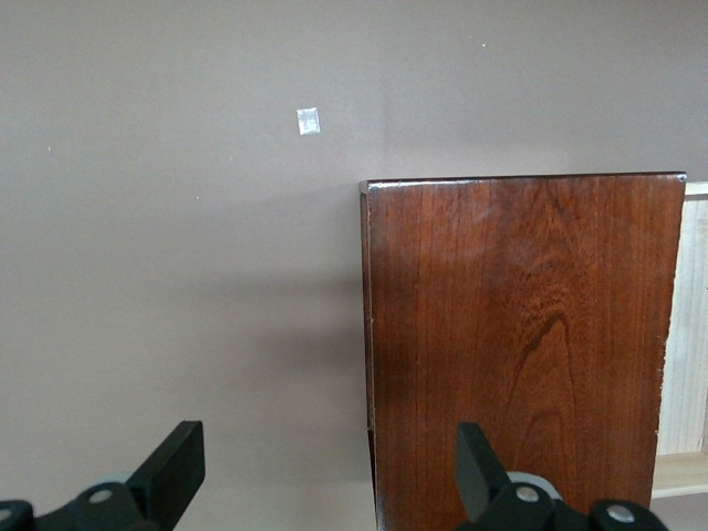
Looking at this frame, how far are the fingertips from the small white scrap at [308, 118]?
43.2 cm from the fingertips.

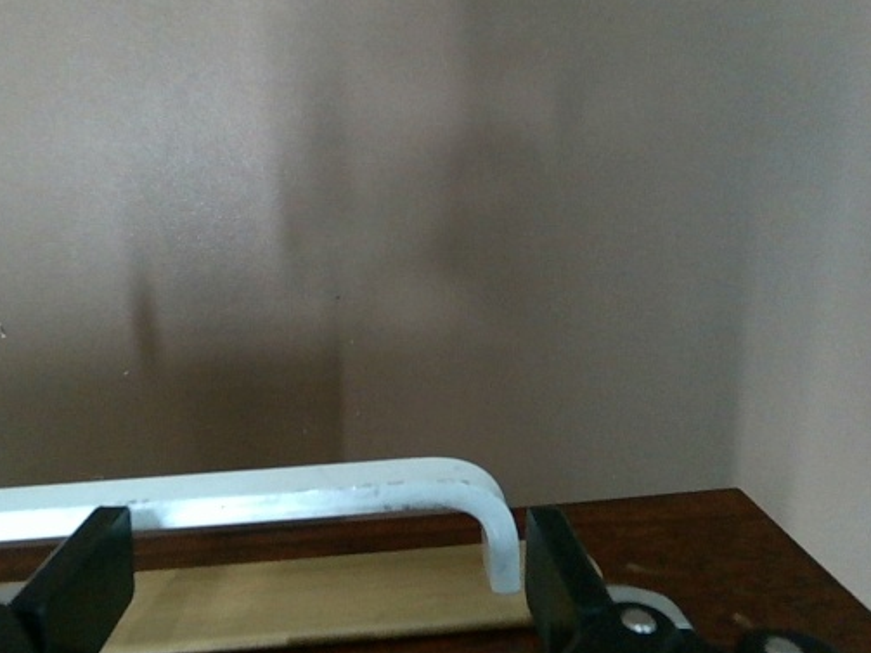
Looking at this frame, how far are the fingertips from the white bar handle at [225, 497]?
2.8 cm from the fingertips.

